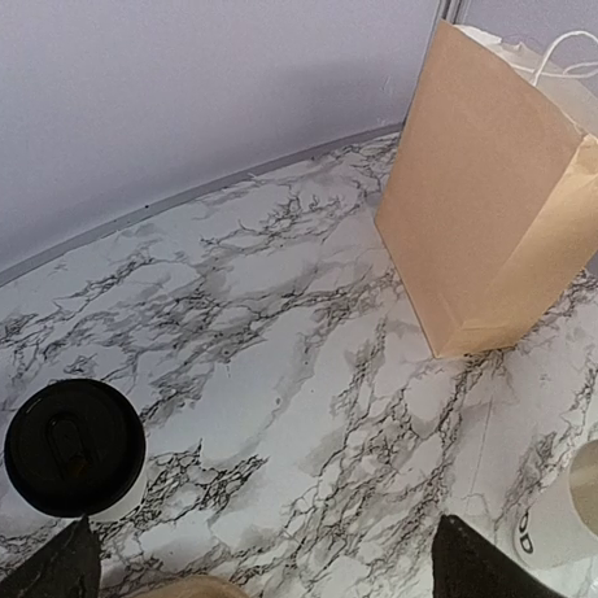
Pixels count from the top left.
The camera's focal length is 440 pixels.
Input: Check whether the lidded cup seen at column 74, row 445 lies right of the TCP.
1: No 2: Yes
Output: 1: No
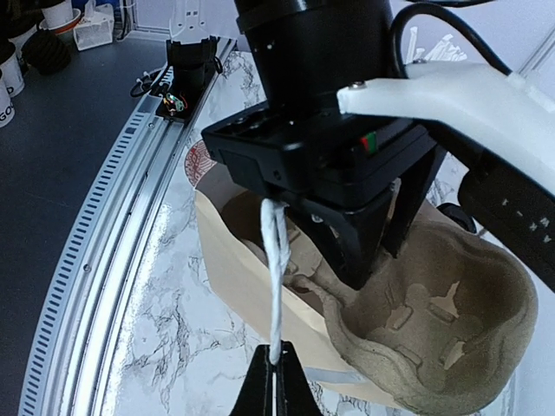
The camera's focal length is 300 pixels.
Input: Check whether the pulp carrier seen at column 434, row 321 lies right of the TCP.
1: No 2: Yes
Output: 2: Yes
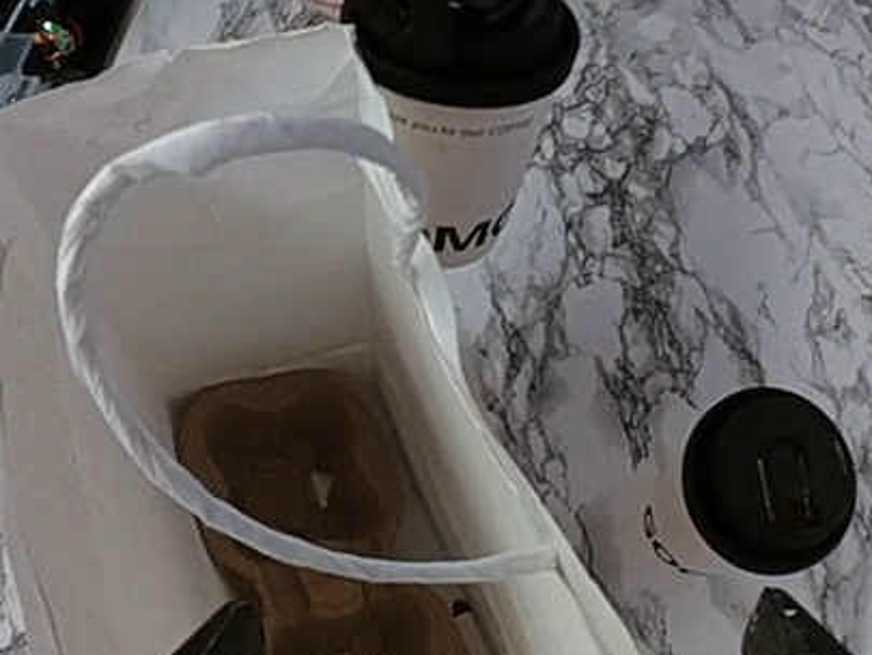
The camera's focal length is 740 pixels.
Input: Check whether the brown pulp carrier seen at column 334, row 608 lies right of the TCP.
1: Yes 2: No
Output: 2: No
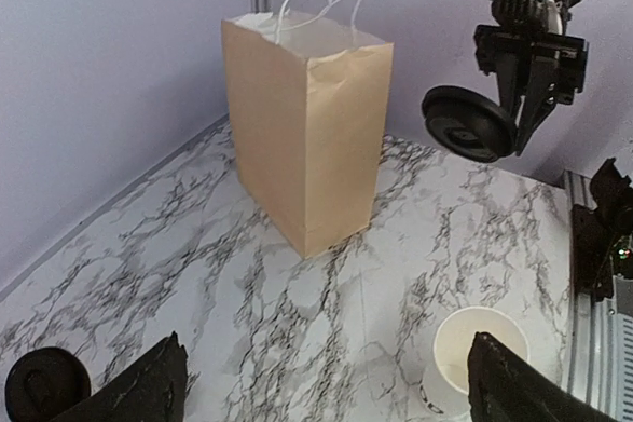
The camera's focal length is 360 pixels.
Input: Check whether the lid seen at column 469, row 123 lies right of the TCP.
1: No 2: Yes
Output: 2: Yes
